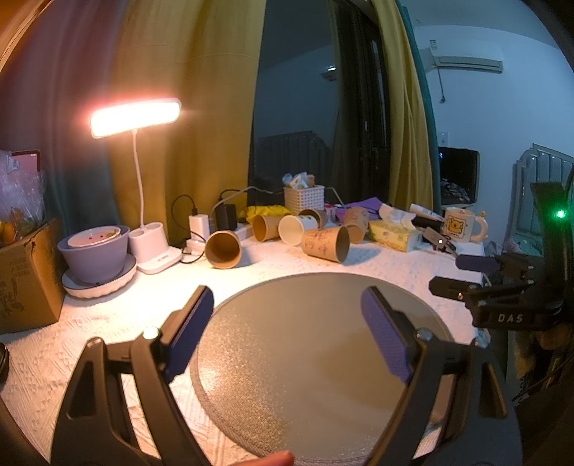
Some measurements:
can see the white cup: Yes.
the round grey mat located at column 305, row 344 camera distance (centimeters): 22.6
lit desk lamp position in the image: column 135, row 115
